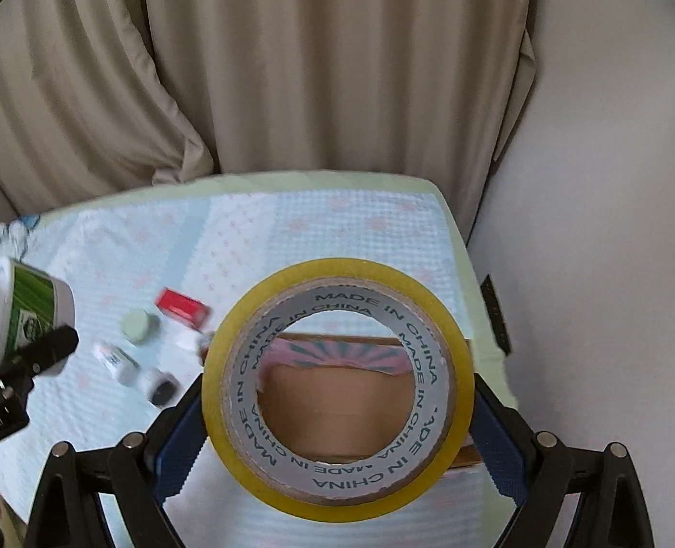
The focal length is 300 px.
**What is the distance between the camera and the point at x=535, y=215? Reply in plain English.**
Maybe 20.8 in.

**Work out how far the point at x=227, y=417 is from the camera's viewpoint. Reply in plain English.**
Somewhere near 3.2 in.

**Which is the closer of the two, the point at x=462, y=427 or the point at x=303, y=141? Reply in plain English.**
The point at x=462, y=427, I think.

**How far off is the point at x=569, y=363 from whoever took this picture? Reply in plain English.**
Approximately 15.7 in.

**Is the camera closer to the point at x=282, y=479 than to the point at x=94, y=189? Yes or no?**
Yes

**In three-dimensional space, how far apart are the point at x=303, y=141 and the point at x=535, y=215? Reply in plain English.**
About 23.7 in apart.

